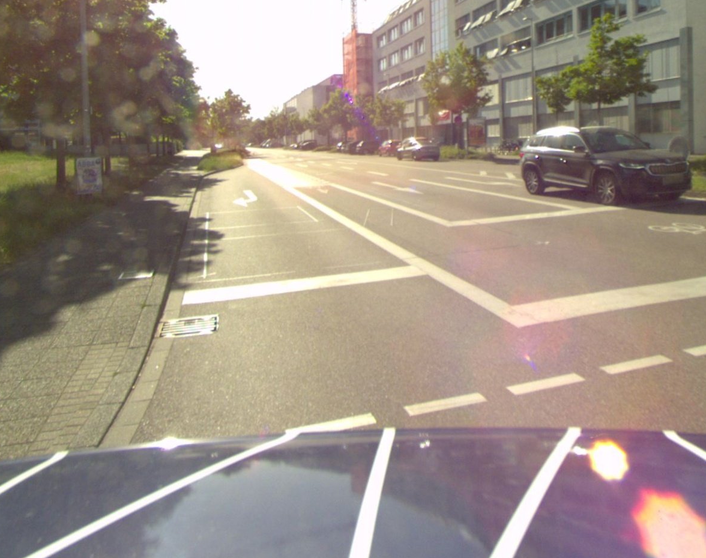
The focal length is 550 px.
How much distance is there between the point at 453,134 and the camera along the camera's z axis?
56841 mm

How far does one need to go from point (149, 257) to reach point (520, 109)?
41.6 meters

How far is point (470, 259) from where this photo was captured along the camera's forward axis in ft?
25.4

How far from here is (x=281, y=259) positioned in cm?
843

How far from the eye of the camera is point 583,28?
34496 mm

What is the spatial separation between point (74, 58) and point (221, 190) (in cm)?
740

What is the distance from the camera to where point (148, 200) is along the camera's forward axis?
1594 centimetres

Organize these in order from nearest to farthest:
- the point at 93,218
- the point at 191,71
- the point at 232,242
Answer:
the point at 232,242
the point at 93,218
the point at 191,71

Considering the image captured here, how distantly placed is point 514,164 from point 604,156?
62.0 ft

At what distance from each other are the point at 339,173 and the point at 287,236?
15.7 meters

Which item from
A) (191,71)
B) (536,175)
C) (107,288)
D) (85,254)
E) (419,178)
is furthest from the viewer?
(191,71)

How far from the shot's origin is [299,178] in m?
24.3

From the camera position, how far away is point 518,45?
42330 millimetres

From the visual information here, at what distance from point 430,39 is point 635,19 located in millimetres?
33494

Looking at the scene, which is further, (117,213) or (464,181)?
(464,181)

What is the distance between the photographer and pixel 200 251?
9.26 metres

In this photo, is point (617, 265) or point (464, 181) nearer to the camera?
point (617, 265)

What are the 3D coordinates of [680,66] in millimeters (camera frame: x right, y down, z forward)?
(18269, -11511, 27384)

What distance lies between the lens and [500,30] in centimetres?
4438

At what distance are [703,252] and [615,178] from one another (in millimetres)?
3722

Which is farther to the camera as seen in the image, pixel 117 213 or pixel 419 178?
pixel 419 178

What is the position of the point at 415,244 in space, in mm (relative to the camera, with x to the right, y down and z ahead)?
(1051, -589, 9008)

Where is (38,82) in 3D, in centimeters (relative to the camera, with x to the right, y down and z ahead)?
(-811, -507, 1397)
